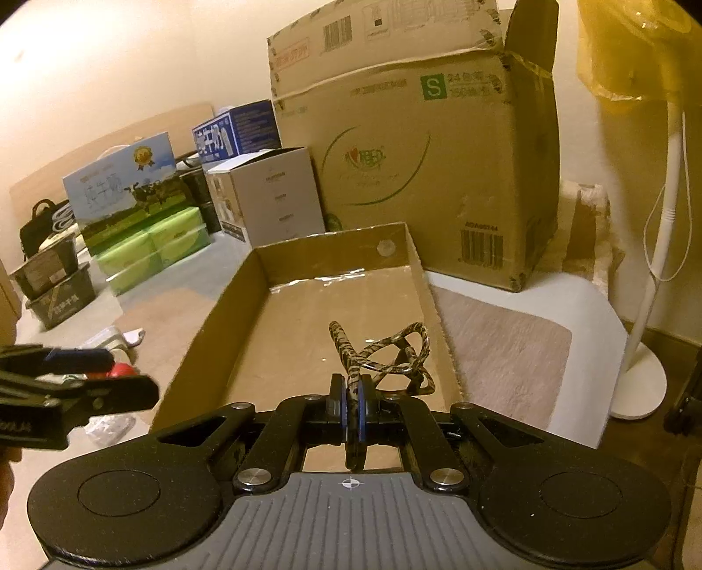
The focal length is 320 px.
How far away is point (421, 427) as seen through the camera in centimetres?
7.6

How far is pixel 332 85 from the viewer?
1.218 feet

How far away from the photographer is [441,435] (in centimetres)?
7.2

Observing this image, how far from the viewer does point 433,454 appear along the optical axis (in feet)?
0.209

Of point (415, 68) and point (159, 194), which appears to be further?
point (159, 194)

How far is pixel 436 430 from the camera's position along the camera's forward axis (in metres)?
0.074

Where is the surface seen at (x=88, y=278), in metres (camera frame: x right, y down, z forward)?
(-0.623, -0.061, 0.606)

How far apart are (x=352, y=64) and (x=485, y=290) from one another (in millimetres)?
329

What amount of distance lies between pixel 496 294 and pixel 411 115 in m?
0.231

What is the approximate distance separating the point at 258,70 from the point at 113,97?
87.7 centimetres

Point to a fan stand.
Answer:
(636, 386)

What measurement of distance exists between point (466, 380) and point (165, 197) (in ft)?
2.381

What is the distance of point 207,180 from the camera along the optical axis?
487 mm

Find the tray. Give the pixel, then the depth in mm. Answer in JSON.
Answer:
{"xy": [329, 246], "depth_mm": 437}

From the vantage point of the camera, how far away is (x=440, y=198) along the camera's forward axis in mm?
362

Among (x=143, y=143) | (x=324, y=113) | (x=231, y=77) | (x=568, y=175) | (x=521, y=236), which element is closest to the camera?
(x=521, y=236)

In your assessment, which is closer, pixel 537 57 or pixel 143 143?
pixel 537 57

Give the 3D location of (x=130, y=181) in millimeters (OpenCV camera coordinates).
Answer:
(-486, -273, 580)

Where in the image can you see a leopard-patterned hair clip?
[386,351]

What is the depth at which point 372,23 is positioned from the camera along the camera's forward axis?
285mm
